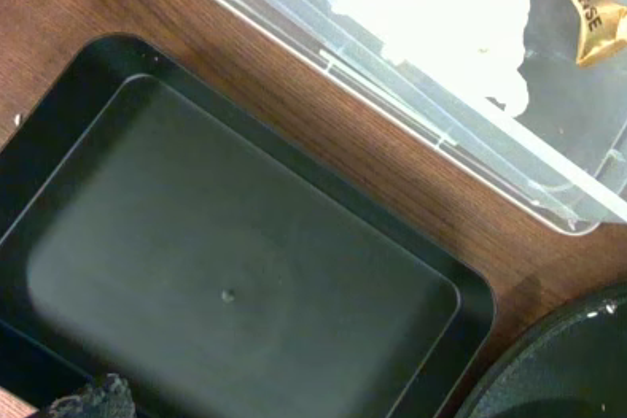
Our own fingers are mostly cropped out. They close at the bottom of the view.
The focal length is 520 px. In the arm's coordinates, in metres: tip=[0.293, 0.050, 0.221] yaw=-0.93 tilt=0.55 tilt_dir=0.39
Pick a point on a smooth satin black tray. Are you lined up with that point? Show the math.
Smooth satin black tray: pixel (212, 296)
Where the gripper would land: (332, 298)
Gap right in the picture ≈ -0.072 m
Gap up in the picture ≈ 0.000 m
Picture right, in the arm's axes = (cos(yaw), sin(yaw)) = (cos(-0.93), sin(-0.93)) = (0.598, -0.802)
Picture up, in the arm's axes = (-sin(yaw), cos(yaw)) = (0.802, 0.598)
Move = gap right · picture right + gap up · picture up = -0.072 · (0.598, -0.802) + 0.000 · (0.802, 0.598) = (-0.043, 0.058) m
Goal = tip + move = (0.293, 0.050) + (-0.043, 0.058) = (0.250, 0.108) m
Length of the move = √((-0.043)² + 0.058²) = 0.072 m
Lined up (within 0.02 m)? 0.072 ≥ 0.02, so no
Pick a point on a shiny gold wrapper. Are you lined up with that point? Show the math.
Shiny gold wrapper: pixel (589, 10)
Where the gripper would land: (332, 298)
Gap right in the picture ≈ 0.157 m
Gap up in the picture ≈ 0.182 m
Picture right, in the arm's axes = (cos(yaw), sin(yaw)) = (cos(-0.93), sin(-0.93)) = (0.598, -0.802)
Picture up, in the arm's axes = (-sin(yaw), cos(yaw)) = (0.802, 0.598)
Move = gap right · picture right + gap up · picture up = 0.157 · (0.598, -0.802) + 0.182 · (0.802, 0.598) = (0.240, -0.017) m
Goal = tip + move = (0.293, 0.050) + (0.240, -0.017) = (0.533, 0.033) m
Length of the move = √(0.240² + (-0.017)²) = 0.241 m
Lined up (within 0.02 m)? 0.241 ≥ 0.02, so no
